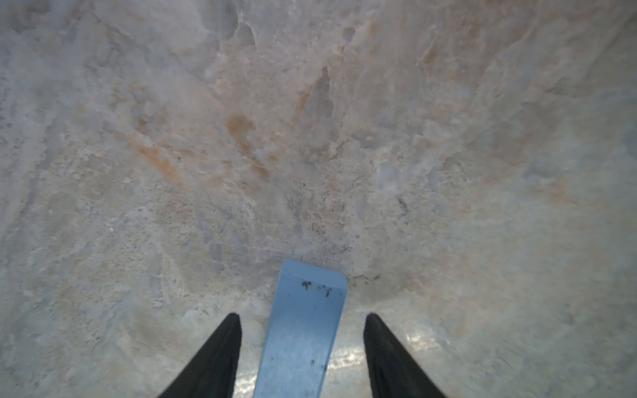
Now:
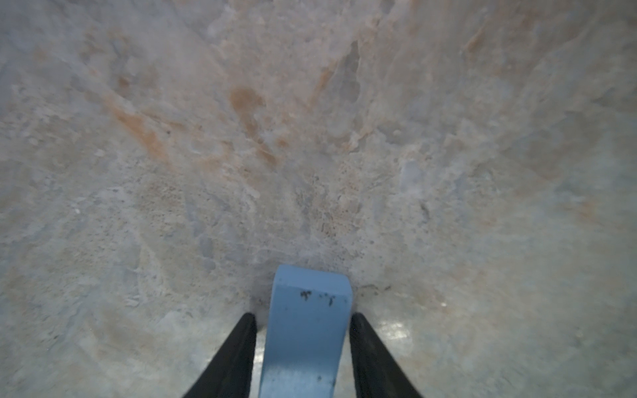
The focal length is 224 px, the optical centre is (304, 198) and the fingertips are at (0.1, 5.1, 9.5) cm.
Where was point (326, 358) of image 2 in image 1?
[320, 343]
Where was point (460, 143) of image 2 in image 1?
[427, 141]
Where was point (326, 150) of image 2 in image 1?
[309, 160]
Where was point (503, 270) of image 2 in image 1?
[484, 253]
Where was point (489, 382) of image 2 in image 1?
[486, 364]
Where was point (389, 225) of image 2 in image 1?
[372, 220]
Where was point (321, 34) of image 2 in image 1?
[296, 65]
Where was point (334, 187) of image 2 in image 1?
[320, 190]
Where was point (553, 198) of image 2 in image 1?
[522, 182]
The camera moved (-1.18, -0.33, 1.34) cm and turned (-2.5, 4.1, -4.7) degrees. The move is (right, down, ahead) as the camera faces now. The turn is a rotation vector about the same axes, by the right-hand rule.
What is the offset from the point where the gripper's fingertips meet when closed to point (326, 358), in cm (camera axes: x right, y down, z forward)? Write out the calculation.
In image 1: (320, 343)
Lens distortion: small
Without the rotation = (320, 343) rotated by (2.5, -4.1, 4.7) degrees = (293, 330)
Disparity in x = 293 - 326 = -33 px
Pixels from centre = 293 - 304 = -11 px
Depth = (focal length * move right - pixels from centre * move ahead) / disparity = (224 * (-1.18) - (-11) * 1.34) / (-33) = (-264.32 - (-14.74)) / (-33) = -249.58 / (-33) = 7.6 cm
Right of the camera ≈ 0.8 cm
Down from the camera ≈ 5.1 cm
From the fingertips = (right, down, depth) - fingertips = (0.8, 5.1, 7.6) - (0.1, 5.1, 9.5) = (0.7, 0.0, -1.9) cm
If I closed now, would that point be between the fingertips? yes
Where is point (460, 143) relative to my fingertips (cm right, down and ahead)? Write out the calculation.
In image 1: (427, 141)
Lens distortion: small
Without the rotation = (427, 141) rotated by (2.5, -4.1, 4.7) degrees = (413, 142)
Disparity in x = 413 - 460 = -47 px
Pixels from centre = 413 - 304 = 109 px
Depth = (focal length * move right - pixels from centre * move ahead) / disparity = (224 * (-1.18) - 109 * 1.34) / (-47) = (-264.32 - 146.06) / (-47) = -410.38 / (-47) = 8.7 cm
Right of the camera = (x - centre x) * depth / focal length = (460 - 304) * 8.7 / 224 = 6.1 cm
Down from the camera = (y - centre y) * depth / focal length = (143 - 198) * 8.7 / 224 = -2.1 cm
From the fingertips = (right, down, depth) - fingertips = (6.1, -2.1, 8.7) - (0.1, 5.1, 9.5) = (6.0, -7.2, -0.8) cm
If I closed now, would that point be between the fingertips? no
